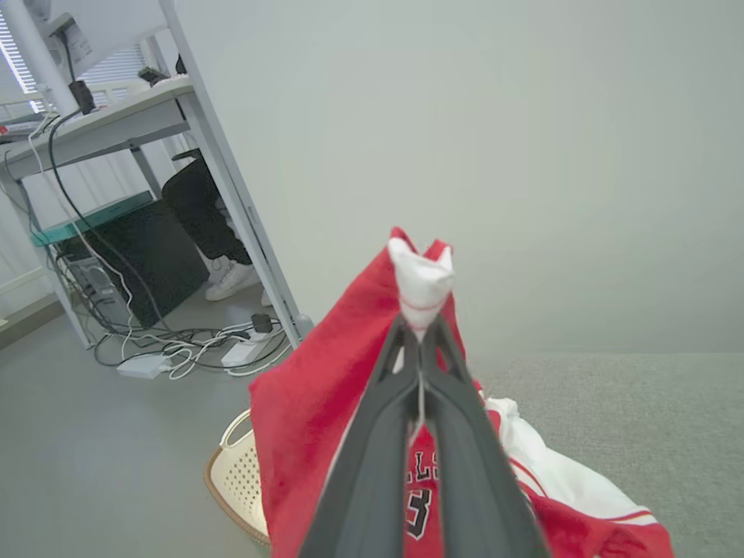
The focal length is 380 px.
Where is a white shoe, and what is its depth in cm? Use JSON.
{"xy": [240, 277], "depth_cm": 183.4}
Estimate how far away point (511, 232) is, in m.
0.645
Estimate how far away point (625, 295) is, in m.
0.647
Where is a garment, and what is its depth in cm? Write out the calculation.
Location: (189, 188)
Endpoints: (180, 171), (220, 256)
Apparent size = sqrt((220 - 180)**2 + (256 - 171)**2) = 94 px
Physical size ~ 38.2 cm
Distance = focal length * physical size / apparent size = 380 * 38.2 / 94 = 154.4 cm
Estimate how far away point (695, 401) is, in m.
0.311
